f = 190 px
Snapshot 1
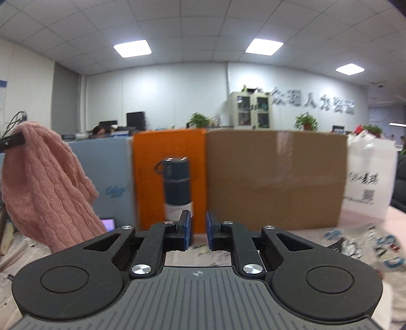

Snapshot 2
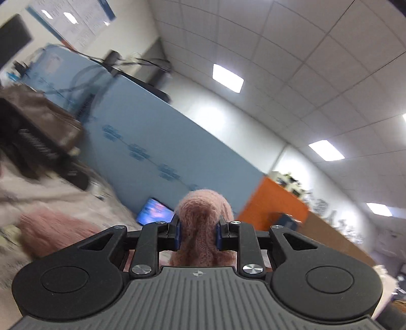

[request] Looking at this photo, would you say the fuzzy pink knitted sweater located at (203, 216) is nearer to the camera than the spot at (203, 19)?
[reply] yep
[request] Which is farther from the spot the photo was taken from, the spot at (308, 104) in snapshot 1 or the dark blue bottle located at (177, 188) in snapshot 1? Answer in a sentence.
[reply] Of the spot at (308, 104) in snapshot 1 and the dark blue bottle located at (177, 188) in snapshot 1, the more remote from the camera is the spot at (308, 104) in snapshot 1.
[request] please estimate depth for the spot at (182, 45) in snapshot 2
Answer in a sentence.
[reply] The spot at (182, 45) in snapshot 2 is at a depth of 9.9 feet.
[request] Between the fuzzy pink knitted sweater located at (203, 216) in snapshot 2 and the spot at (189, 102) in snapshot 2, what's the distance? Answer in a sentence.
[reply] As the crow flies, the fuzzy pink knitted sweater located at (203, 216) in snapshot 2 to the spot at (189, 102) in snapshot 2 is 14.5 feet.
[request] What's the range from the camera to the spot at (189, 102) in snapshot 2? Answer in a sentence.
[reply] Seen from the camera, the spot at (189, 102) in snapshot 2 lies at a depth of 13.9 feet.
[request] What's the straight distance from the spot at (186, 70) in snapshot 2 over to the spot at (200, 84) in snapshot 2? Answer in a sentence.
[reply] The vector from the spot at (186, 70) in snapshot 2 to the spot at (200, 84) in snapshot 2 has a length of 1.7 feet.
